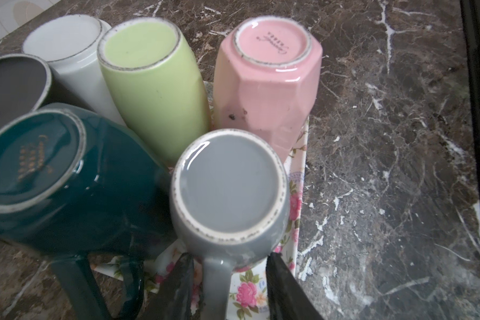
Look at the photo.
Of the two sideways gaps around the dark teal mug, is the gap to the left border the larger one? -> no
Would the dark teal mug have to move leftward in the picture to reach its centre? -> no
